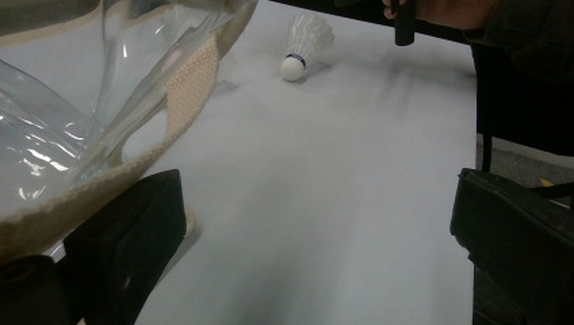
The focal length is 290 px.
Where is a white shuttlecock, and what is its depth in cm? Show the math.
Location: (312, 37)
Opposite edges: (288, 44), (324, 52)
Apparent size = sqrt((324 - 288)^2 + (52 - 44)^2) = 37 px
Actual size: about 4.4 cm
Depth = focal length * actual size / apparent size = 290 * 4.4 / 37 = 34.5 cm
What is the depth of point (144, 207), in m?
0.067
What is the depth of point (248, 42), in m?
0.403
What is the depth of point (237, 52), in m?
0.376
